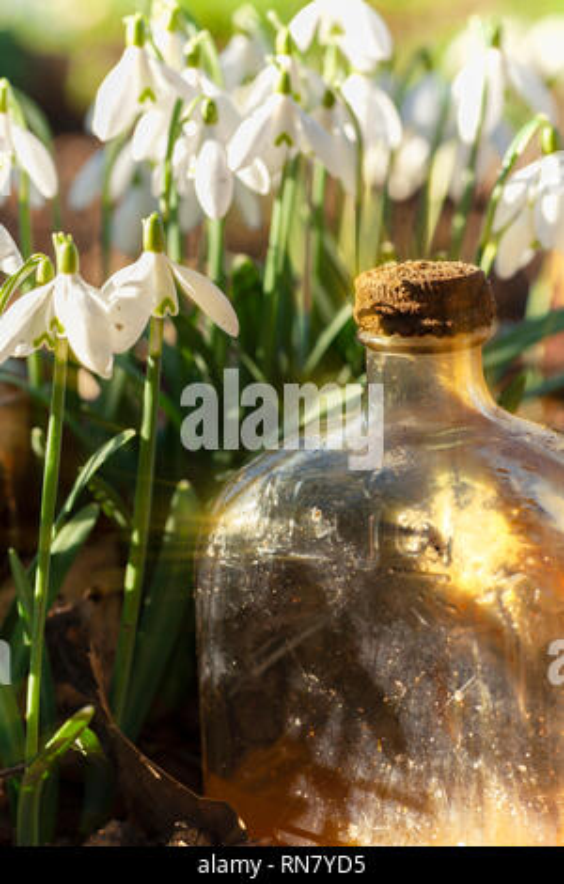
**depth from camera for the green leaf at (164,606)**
About 43.3 cm.

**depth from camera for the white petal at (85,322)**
About 34.3 cm.

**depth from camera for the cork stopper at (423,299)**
About 36.7 cm.

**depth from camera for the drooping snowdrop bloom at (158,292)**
About 36.2 cm.

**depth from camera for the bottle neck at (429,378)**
About 38.6 cm.

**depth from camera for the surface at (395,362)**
About 38.5 cm.

